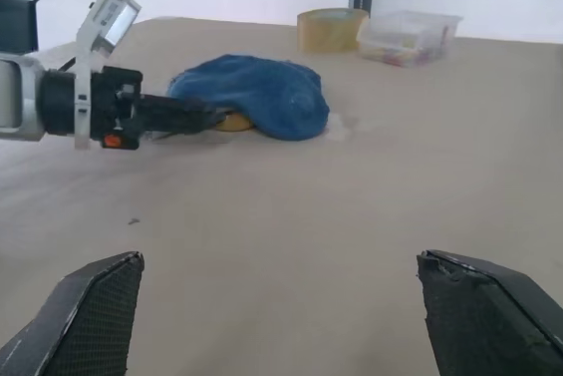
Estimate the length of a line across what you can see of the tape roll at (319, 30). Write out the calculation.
Physical size ≈ 9.8 cm
Edge pixels: (297, 30), (358, 30)
Apparent size = 358 - 297 = 61 px
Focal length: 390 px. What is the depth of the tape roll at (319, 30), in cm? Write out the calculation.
Distance = focal length · physical size / apparent size = 390 · 9.8 / 61 = 62.7 cm
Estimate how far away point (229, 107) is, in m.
0.39
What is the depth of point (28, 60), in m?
0.29
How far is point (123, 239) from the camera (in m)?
0.27
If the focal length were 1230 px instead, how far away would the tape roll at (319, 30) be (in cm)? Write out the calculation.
Distance = focal length · physical size / apparent size = 1230 · 9.8 / 61 = 197.6 cm
